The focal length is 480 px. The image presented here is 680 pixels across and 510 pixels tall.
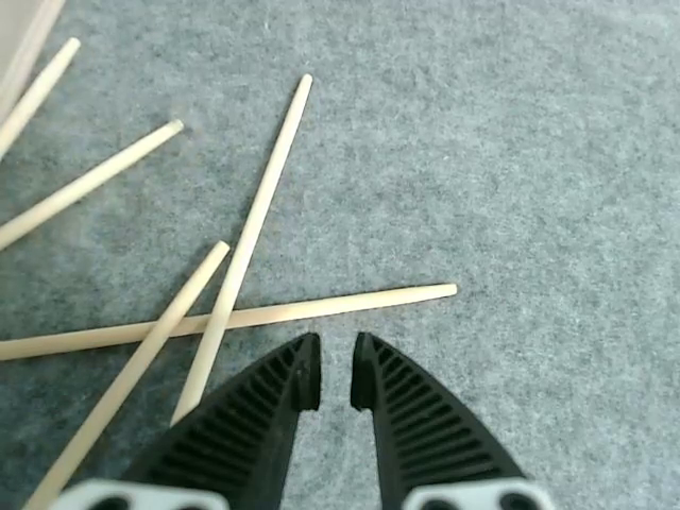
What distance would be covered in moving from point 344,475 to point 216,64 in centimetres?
16.6

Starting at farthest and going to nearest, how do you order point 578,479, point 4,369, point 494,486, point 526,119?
point 526,119, point 578,479, point 4,369, point 494,486

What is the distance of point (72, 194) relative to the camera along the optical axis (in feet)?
0.53

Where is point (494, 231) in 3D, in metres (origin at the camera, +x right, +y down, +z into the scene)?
(0.060, -0.010, 0.200)

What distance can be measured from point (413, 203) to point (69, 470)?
14.6 centimetres

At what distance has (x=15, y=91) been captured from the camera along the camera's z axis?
6.87 inches

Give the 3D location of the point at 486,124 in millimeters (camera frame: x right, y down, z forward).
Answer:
(63, -61, 224)

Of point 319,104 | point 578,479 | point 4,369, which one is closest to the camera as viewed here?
point 4,369

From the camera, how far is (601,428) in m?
0.17

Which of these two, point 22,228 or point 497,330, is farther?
point 497,330

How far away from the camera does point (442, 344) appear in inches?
6.85

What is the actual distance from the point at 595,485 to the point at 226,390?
0.453ft

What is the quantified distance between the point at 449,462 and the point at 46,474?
0.11 meters

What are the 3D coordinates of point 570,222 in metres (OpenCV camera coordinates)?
(0.096, -0.014, 0.211)

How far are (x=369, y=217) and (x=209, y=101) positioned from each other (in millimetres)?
79

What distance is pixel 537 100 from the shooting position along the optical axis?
0.24m

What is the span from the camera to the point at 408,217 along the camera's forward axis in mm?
193

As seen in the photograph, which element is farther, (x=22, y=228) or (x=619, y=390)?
(x=619, y=390)

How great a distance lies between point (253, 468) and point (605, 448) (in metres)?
0.14

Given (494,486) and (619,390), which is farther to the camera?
(619,390)

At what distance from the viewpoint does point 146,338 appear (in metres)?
0.15

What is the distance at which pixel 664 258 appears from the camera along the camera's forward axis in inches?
8.46

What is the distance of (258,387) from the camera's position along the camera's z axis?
0.339 ft
